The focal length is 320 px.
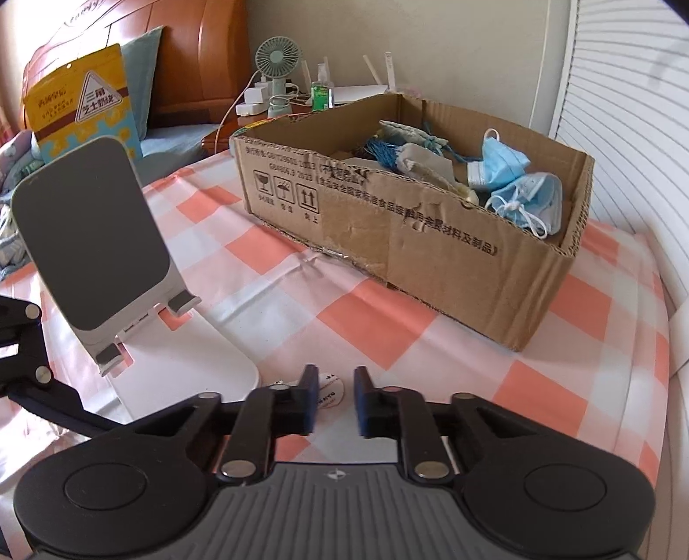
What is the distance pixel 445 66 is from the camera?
728mm

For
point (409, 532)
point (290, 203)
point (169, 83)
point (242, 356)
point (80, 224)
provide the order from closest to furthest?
point (409, 532) < point (80, 224) < point (242, 356) < point (290, 203) < point (169, 83)

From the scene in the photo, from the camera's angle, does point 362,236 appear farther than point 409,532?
Yes

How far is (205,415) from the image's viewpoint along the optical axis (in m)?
0.077

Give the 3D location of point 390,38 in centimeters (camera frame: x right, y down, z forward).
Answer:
(12.9, -66.5, 71.8)

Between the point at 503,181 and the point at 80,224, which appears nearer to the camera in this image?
the point at 80,224

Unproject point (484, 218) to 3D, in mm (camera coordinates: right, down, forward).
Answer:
(65, -29, 141)

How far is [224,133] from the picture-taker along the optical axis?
2.138 feet

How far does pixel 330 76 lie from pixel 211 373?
3.081 feet

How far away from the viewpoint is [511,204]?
219 mm

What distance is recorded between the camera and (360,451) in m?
0.138

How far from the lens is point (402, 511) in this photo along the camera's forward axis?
0.137 feet

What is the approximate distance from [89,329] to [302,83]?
92.0 centimetres

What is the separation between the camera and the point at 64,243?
0.342ft

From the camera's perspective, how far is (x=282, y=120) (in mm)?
266

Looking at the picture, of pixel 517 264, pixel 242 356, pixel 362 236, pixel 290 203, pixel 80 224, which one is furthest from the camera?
pixel 290 203

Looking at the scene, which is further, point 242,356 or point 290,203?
point 290,203

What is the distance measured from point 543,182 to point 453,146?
163 millimetres

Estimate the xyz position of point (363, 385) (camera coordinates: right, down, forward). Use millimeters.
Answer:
(7, 39, 116)

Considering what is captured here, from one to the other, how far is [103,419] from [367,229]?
171mm

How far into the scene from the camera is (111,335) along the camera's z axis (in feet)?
0.420

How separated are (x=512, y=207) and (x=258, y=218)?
0.209 m

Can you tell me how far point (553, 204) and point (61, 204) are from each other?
33.0 centimetres
